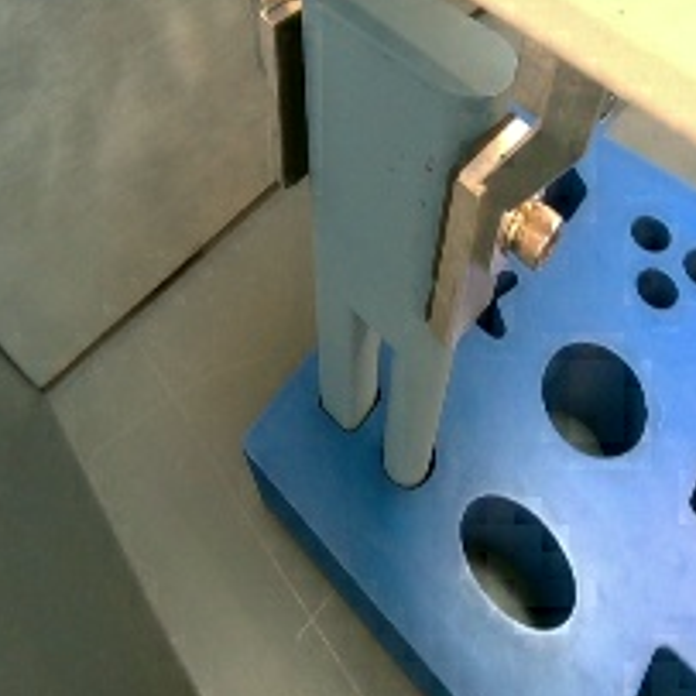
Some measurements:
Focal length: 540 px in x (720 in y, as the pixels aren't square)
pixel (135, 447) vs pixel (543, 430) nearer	pixel (543, 430)
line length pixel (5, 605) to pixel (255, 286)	191 mm
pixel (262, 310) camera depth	326 mm
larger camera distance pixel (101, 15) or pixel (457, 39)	pixel (101, 15)
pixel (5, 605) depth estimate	180 mm
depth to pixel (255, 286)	335 mm
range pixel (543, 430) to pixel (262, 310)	172 mm
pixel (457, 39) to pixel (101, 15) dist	266 mm
